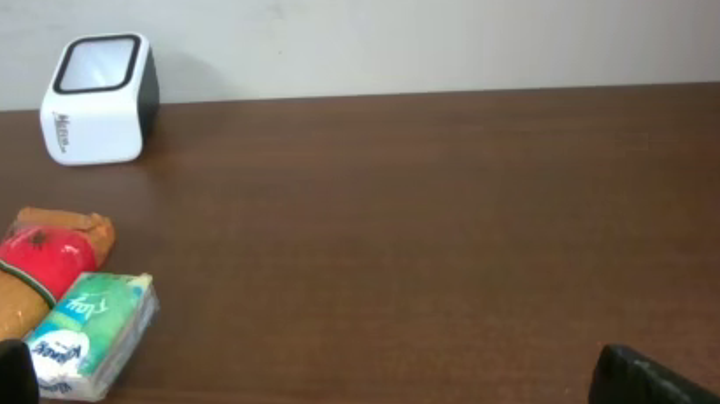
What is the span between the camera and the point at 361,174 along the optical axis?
48.9cm

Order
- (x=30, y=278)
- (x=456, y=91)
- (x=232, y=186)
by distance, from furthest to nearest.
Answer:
(x=456, y=91) → (x=232, y=186) → (x=30, y=278)

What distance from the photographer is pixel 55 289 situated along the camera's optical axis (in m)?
0.336

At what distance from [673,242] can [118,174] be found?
44.5 centimetres

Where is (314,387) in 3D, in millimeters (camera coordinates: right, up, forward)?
(-25, -97, 305)

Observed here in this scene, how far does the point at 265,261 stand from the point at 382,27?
0.309m

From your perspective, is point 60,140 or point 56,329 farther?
point 60,140

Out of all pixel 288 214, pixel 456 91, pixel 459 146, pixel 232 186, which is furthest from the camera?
pixel 456 91

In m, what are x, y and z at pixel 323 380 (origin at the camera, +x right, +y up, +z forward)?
(-0.020, -0.095, 0.309)

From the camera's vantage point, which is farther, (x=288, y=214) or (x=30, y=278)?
(x=288, y=214)

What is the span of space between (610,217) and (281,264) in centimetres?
23.8

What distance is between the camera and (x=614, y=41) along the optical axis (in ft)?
1.967

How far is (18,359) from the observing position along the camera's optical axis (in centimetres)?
8.8

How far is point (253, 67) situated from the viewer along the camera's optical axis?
610mm

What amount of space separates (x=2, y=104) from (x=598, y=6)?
2.197 feet

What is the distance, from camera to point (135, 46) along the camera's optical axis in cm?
53.9

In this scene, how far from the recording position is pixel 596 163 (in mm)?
491

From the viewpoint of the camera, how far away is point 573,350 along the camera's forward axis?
1.063 ft

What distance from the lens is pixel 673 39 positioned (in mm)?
599

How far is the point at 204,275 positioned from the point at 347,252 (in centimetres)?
9.9

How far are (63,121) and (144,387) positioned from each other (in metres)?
0.295

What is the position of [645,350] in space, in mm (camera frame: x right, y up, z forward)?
(152, -79, 324)
